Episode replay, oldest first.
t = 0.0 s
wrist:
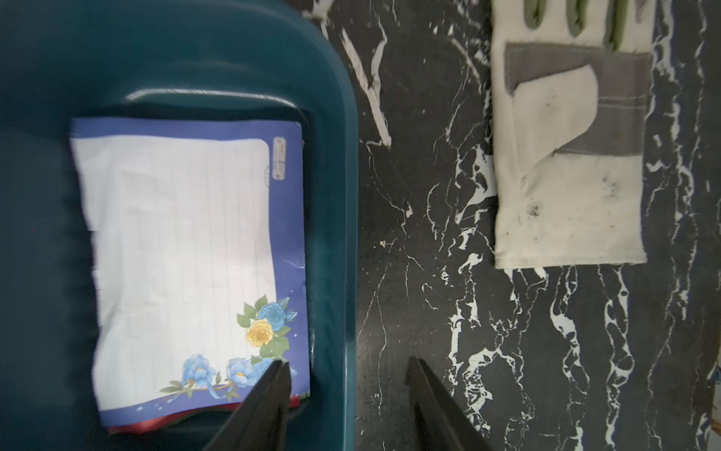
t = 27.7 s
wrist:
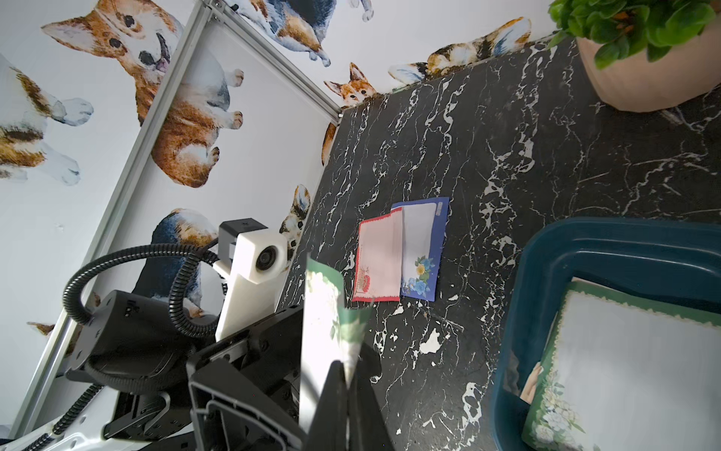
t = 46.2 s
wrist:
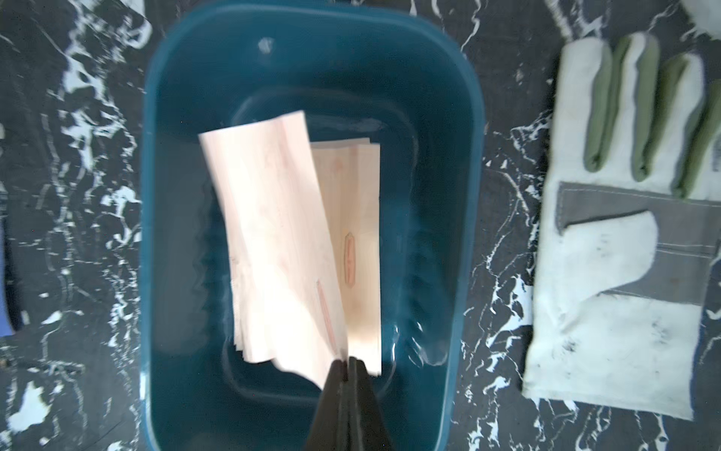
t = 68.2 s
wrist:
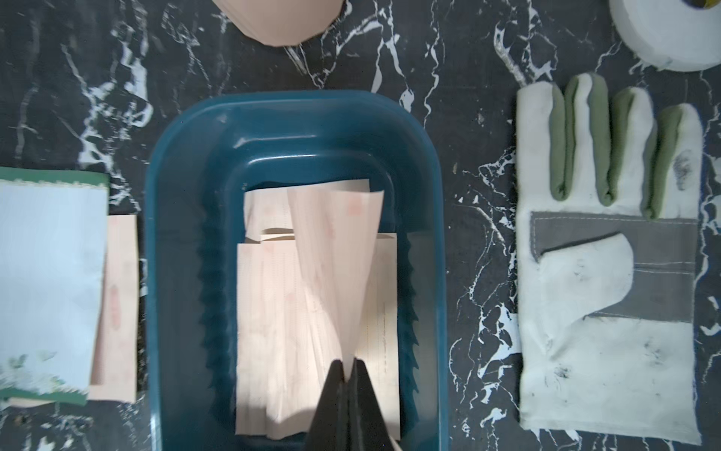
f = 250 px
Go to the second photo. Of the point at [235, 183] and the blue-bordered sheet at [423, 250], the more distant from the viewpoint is the point at [235, 183].
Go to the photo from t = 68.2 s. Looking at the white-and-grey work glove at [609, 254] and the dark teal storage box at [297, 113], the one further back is the white-and-grey work glove.
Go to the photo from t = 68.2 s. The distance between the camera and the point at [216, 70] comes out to 20 cm.
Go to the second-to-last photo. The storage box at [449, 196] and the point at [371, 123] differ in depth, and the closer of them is the storage box at [449, 196].
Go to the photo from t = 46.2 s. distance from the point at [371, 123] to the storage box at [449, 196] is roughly 8 cm
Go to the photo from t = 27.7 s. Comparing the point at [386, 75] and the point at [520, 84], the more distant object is the point at [386, 75].
